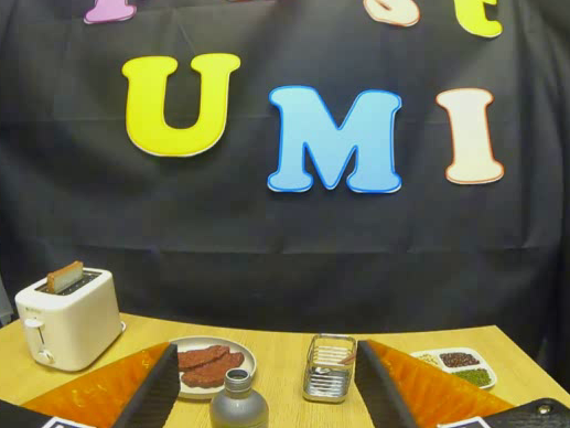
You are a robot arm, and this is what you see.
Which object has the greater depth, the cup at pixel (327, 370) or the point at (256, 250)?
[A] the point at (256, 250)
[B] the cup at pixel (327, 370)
[A]
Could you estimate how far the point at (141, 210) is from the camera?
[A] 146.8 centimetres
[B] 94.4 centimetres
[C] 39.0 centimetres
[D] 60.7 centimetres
[B]
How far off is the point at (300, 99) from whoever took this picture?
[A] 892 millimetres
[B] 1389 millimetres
[A]
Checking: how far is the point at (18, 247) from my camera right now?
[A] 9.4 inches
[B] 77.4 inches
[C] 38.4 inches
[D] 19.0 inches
[C]
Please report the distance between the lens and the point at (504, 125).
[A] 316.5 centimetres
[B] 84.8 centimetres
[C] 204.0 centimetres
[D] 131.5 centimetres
[B]
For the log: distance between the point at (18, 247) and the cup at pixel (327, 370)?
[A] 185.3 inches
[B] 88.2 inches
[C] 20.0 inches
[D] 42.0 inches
[D]
